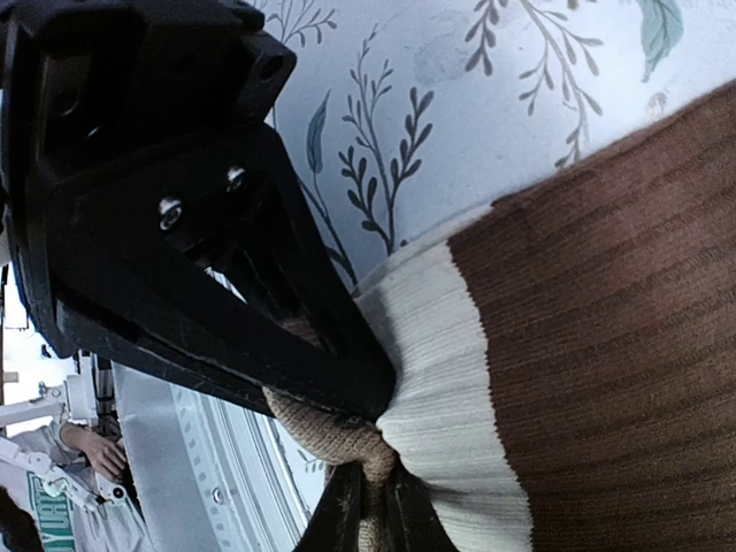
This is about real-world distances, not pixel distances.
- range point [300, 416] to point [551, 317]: 6 centimetres.
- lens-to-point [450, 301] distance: 8 centimetres.
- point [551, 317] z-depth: 6 centimetres.
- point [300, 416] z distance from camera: 9 centimetres.
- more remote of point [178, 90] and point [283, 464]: Point [283, 464].
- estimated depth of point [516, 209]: 7 centimetres.
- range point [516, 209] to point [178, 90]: 7 centimetres.
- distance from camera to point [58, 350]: 9 centimetres.
